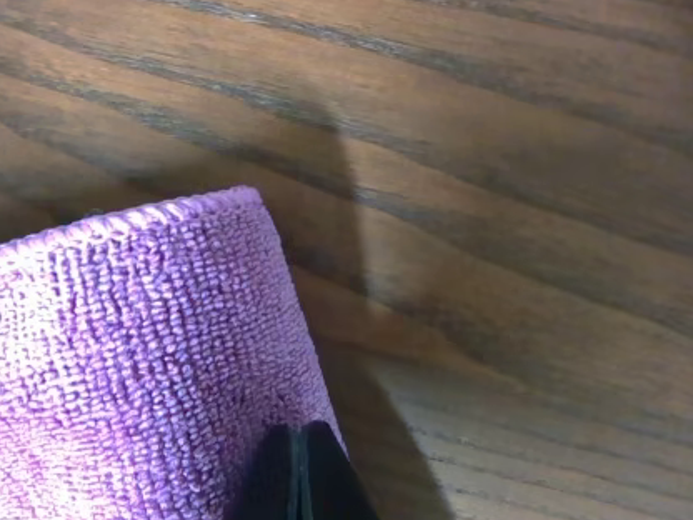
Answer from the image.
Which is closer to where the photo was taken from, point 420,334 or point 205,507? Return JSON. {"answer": "point 205,507"}
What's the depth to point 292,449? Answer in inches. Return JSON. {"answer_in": 3.2}
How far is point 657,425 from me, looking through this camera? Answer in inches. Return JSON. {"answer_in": 4.5}
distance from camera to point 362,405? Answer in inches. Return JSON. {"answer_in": 4.7}
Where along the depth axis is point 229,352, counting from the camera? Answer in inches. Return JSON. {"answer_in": 3.7}
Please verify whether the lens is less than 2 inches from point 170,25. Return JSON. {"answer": false}
